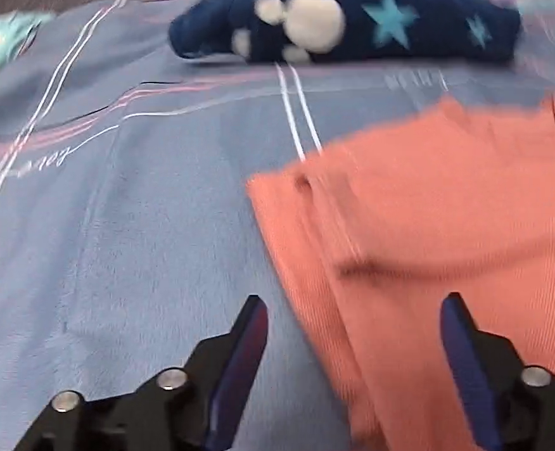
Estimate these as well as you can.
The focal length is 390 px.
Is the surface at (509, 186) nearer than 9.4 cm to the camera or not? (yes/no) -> no
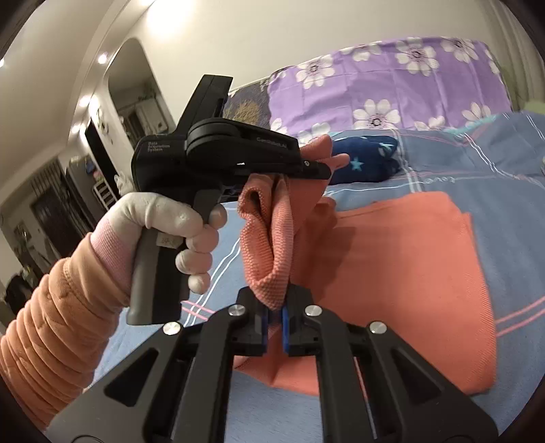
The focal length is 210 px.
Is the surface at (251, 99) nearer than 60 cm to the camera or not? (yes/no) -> no
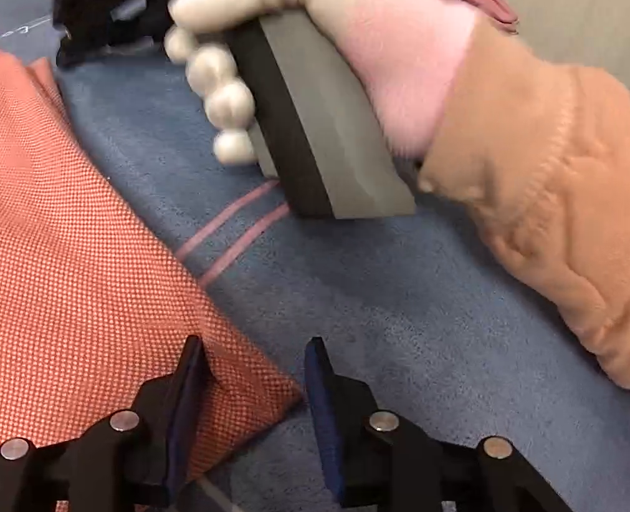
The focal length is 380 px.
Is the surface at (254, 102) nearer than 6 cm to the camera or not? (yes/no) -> no
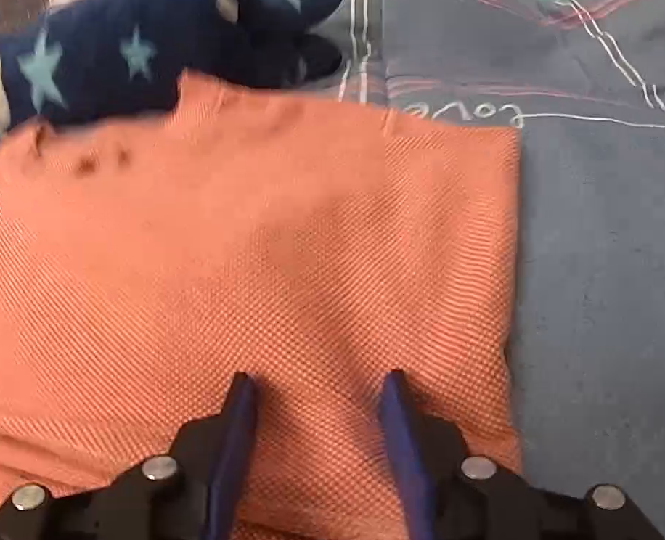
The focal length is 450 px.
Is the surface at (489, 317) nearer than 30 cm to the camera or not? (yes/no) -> yes
